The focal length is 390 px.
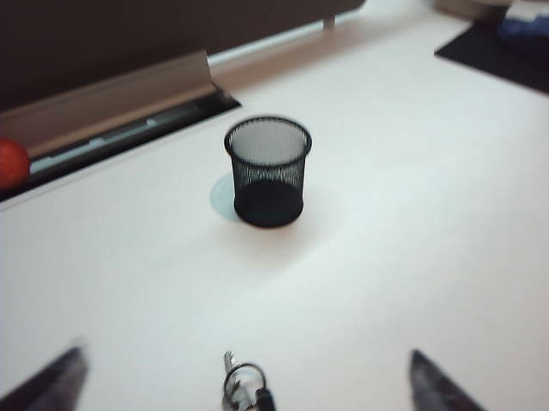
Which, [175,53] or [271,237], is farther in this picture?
[175,53]

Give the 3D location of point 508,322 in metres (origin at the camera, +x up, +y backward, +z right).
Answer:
(-0.112, -0.371, 0.223)

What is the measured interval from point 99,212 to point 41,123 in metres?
0.178

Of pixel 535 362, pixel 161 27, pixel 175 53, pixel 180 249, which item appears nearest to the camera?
pixel 535 362

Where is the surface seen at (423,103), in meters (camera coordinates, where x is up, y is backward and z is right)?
(0.167, -0.637, 0.242)

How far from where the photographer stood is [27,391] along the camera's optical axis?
3.13 inches

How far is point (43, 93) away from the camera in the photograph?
55.1 centimetres

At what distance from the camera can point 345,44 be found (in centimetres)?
78.3

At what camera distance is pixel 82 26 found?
52.7 centimetres

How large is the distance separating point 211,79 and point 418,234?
0.426 meters

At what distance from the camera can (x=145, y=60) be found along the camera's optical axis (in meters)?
0.614

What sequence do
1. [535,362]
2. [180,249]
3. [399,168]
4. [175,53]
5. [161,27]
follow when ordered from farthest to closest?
[175,53]
[161,27]
[399,168]
[180,249]
[535,362]

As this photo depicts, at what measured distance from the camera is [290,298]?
0.387 m

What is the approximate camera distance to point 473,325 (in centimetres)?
36.9

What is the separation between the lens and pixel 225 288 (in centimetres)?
39.5

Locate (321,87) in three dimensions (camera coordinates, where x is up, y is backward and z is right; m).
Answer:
(0.201, -0.666, 0.079)

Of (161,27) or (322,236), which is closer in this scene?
(322,236)

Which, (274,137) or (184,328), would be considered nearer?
(184,328)

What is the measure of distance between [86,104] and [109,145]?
0.070m

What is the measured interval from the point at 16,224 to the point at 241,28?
1.530 ft

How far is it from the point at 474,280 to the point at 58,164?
521 millimetres

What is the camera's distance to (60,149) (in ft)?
1.792
